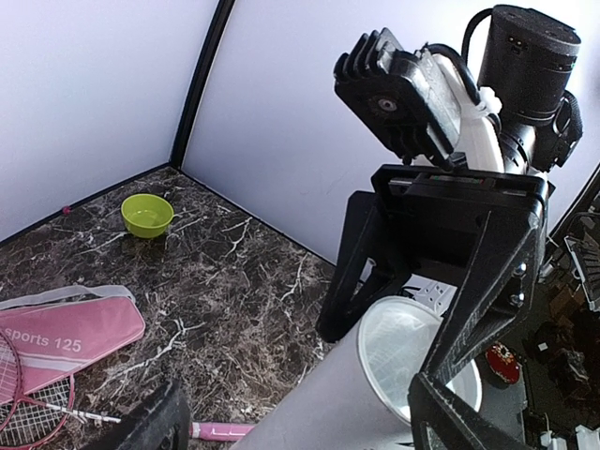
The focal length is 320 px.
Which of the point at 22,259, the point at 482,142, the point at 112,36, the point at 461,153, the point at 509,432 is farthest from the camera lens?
the point at 509,432

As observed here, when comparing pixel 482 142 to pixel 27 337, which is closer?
pixel 482 142

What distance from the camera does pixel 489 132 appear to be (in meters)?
0.143

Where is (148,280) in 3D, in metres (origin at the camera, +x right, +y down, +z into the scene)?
(-0.266, 0.101, 0.550)

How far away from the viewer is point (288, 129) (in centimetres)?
79.0

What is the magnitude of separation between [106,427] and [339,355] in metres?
0.400

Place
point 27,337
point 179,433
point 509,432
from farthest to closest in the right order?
point 509,432
point 27,337
point 179,433

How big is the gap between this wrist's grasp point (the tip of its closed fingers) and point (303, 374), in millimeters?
481

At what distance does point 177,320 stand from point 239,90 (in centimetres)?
59.2

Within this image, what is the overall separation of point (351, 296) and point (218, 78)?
2.653 ft

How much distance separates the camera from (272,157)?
837 millimetres

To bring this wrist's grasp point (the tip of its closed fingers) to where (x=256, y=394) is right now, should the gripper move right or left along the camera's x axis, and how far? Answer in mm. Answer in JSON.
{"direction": "left", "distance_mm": 60}

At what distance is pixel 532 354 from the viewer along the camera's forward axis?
7.678 feet

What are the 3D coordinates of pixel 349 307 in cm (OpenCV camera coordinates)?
(3.0, 4.3, 16.6)

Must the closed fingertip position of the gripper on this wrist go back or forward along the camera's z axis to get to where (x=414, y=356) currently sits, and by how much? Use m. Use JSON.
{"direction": "forward", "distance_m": 0.035}

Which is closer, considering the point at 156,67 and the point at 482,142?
the point at 482,142

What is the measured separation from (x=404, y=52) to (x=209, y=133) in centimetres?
85.7

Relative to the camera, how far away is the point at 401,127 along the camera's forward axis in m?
0.124

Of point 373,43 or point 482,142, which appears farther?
point 482,142

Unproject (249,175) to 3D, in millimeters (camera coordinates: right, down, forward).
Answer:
(-118, -141, 888)

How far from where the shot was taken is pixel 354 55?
10.5 cm

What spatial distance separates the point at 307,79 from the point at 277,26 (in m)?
0.158

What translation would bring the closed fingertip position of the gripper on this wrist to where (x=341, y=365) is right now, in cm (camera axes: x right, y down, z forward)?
(1.7, 0.0, 2.4)

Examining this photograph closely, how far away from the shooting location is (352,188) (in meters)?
0.790

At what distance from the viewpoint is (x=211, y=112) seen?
0.851 meters

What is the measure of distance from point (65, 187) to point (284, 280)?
0.534 metres

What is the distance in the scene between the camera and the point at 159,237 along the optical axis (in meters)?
0.649
